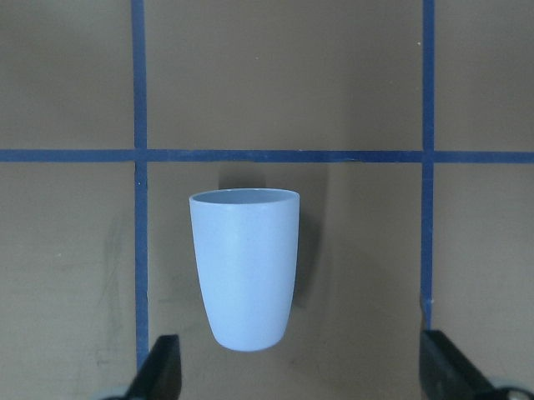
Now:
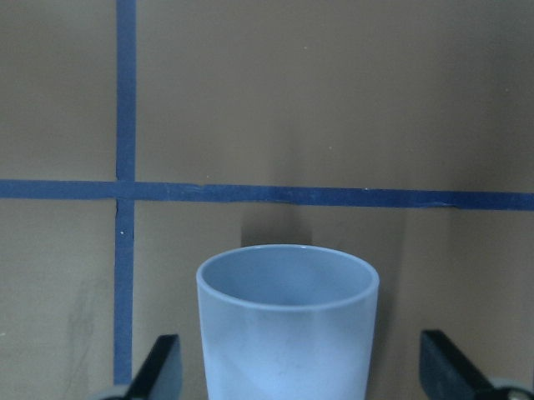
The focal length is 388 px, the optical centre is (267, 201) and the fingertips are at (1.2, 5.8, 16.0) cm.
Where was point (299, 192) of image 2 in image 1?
[256, 153]
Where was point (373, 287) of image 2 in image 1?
[295, 199]
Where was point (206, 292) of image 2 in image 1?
[195, 203]
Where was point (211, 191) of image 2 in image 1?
[198, 154]
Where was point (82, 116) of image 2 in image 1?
[110, 106]
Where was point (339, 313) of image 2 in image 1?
[273, 212]
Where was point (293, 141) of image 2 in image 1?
[251, 119]
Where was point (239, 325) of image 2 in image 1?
[215, 219]
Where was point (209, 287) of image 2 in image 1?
[196, 201]
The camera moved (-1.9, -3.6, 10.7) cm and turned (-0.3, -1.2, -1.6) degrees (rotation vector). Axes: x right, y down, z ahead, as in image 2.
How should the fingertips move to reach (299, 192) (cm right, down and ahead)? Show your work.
In image 1: (256, 153)
Lens distortion: small
With the camera's turn undone = (256, 153) rotated by (0.3, 1.2, 1.6) degrees = (265, 151)
Shift in y = 151 − 192 = -41 px
Pixels from centre = 151 − 201 = -50 px
Depth = (focal length × move down − pixels from centre × move ahead) / shift = (388 × (-3.6) − (-50) × 10.7) / (-41) = (-1396.8 − (-535)) / (-41) = -861.8 / (-41) = 21.0 cm
Right of the camera = (x − centre x) × depth / focal length = (299 − 267) × 21.0 / 388 = 1.7 cm
Down from the camera = (y − centre y) × depth / focal length = (192 − 201) × 21.0 / 388 = -0.5 cm
From the fingertips = (right, down, depth) − fingertips = (1.7, -0.5, 21.0) − (1.2, 5.8, 16.0) = (0.5, -6.3, 5.0) cm
Between the fingers? no
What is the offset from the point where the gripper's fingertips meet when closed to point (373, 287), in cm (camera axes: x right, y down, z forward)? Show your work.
In image 1: (295, 199)
Lens distortion: small
With the camera's turn undone = (295, 199) rotated by (0.3, 1.2, 1.6) degrees = (303, 198)
Shift in y = 198 − 287 = -89 px
Pixels from centre = 198 − 201 = -3 px
Depth = (focal length × move down − pixels from centre × move ahead) / shift = (388 × (-3.6) − (-3) × 10.7) / (-89) = (-1396.8 − (-32.1)) / (-89) = -1364.7 / (-89) = 15.3 cm
Right of the camera = (x − centre x) × depth / focal length = (373 − 267) × 15.3 / 388 = 4.2 cm
Down from the camera = (y − centre y) × depth / focal length = (287 − 201) × 15.3 / 388 = 3.4 cm
From the fingertips = (right, down, depth) − fingertips = (4.2, 3.4, 15.3) − (1.2, 5.8, 16.0) = (3.0, -2.4, -0.7) cm
Between the fingers? no
